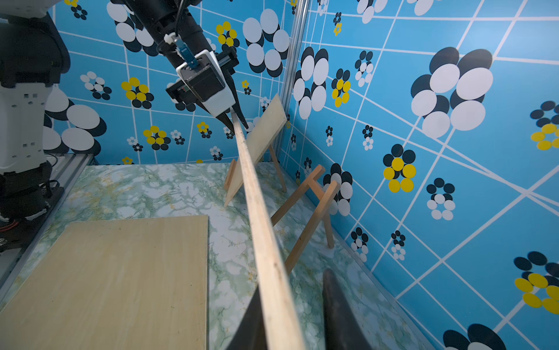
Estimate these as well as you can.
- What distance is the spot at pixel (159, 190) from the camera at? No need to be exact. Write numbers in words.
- six hundred thirty-three millimetres
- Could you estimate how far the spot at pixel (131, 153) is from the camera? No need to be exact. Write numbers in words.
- seven hundred forty-eight millimetres
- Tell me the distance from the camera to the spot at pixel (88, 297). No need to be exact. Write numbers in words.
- three hundred forty-four millimetres
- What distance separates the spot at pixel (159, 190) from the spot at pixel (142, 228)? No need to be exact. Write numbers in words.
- one hundred seventy millimetres
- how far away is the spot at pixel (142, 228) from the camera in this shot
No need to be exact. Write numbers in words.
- four hundred ninety-two millimetres
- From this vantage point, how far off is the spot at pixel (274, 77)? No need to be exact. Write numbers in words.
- eight hundred sixty-seven millimetres
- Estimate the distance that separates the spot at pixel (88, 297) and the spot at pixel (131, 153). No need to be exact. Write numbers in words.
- five hundred forty-nine millimetres
